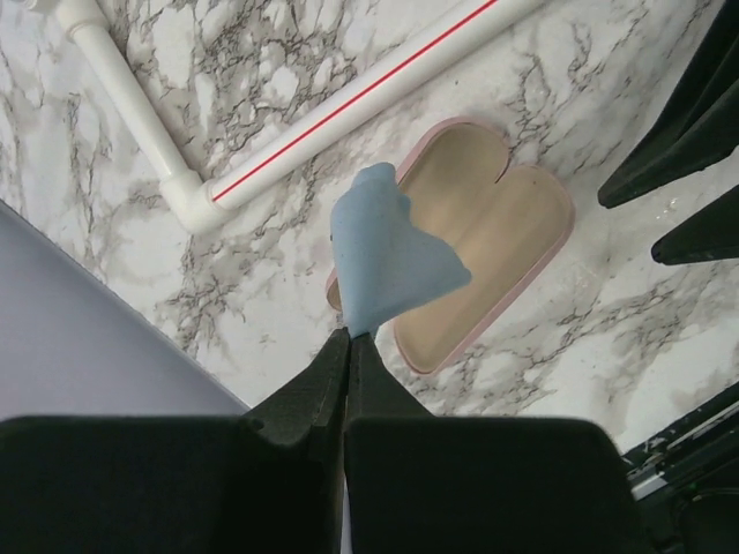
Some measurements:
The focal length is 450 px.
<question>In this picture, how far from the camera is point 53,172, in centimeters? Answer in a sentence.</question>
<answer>Relative to the camera, point 53,172 sits at a depth of 44.1 cm.</answer>
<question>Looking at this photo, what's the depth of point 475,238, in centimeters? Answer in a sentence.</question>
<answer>The estimated depth of point 475,238 from the camera is 31.0 cm.</answer>
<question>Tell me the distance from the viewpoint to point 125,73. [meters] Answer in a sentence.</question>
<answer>From the lens, point 125,73 is about 0.346 m away.</answer>
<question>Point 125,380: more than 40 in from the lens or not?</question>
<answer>no</answer>
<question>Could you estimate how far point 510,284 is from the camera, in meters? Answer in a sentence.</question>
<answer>Looking through the camera, point 510,284 is about 0.272 m away.</answer>
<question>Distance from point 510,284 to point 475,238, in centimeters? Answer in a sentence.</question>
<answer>Measured in 3D, the distance from point 475,238 to point 510,284 is 5.1 cm.</answer>
